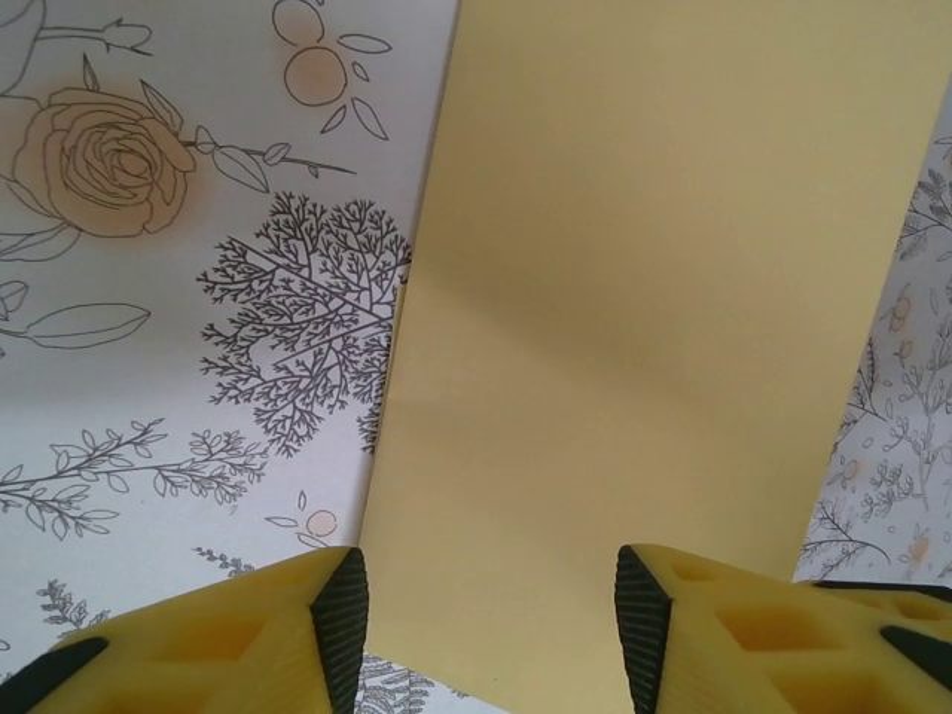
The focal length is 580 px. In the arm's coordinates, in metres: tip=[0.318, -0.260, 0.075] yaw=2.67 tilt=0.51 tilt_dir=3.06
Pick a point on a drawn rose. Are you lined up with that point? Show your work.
Drawn rose: pixel (100, 164)
Spot straight below the gripper: (380, 442)
Error right in the image ≈ -0.049 m
Error up in the image ≈ 0.066 m
Image right, in the arm's axes = (cos(yaw), sin(yaw)) = (cos(2.67), sin(2.67)) = (-0.891, 0.454)
Image up, in the arm's axes = (-sin(yaw), cos(yaw)) = (-0.454, -0.891)
Move = error right · image right + error up · image up = -0.049 · (-0.891, 0.454) + 0.066 · (-0.454, -0.891) = (0.014, -0.081) m
Target = tip + move = (0.318, -0.260) + (0.014, -0.081) = (0.332, -0.341) m
Length of the move = √(0.014² + (-0.081)²) = 0.082 m
Lined up (within 0.02 m)? 0.082 ≥ 0.02, so no
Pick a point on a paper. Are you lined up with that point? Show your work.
Paper: pixel (670, 182)
Spot straight below the gripper: (380, 442)
Error right in the image ≈ 0.067 m
Error up in the image ≈ 0.061 m
Image right, in the arm's axes = (cos(yaw), sin(yaw)) = (cos(2.67), sin(2.67)) = (-0.891, 0.454)
Image up, in the arm's axes = (-sin(yaw), cos(yaw)) = (-0.454, -0.891)
Move = error right · image right + error up · image up = 0.067 · (-0.891, 0.454) + 0.061 · (-0.454, -0.891) = (-0.087, -0.024) m
Target = tip + move = (0.318, -0.260) + (-0.087, -0.024) = (0.231, -0.284) m
Length of the move = √((-0.087)² + (-0.024)²) = 0.090 m
Lined up (within 0.02 m)? 0.090 ≥ 0.02, so no
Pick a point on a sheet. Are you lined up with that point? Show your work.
Sheet: pixel (213, 162)
Spot straight below the gripper: (380, 442)
Error right in the image ≈ -0.030 m
Error up in the image ≈ 0.066 m
Image right, in the arm's axes = (cos(yaw), sin(yaw)) = (cos(2.67), sin(2.67)) = (-0.891, 0.454)
Image up, in the arm's axes = (-sin(yaw), cos(yaw)) = (-0.454, -0.891)
Move = error right · image right + error up · image up = -0.030 · (-0.891, 0.454) + 0.066 · (-0.454, -0.891) = (-0.003, -0.072) m
Target = tip + move = (0.318, -0.260) + (-0.003, -0.072) = (0.315, -0.332) m
Length of the move = √((-0.003)² + (-0.072)²) = 0.072 m
Lined up (within 0.02 m)? 0.072 ≥ 0.02, so no
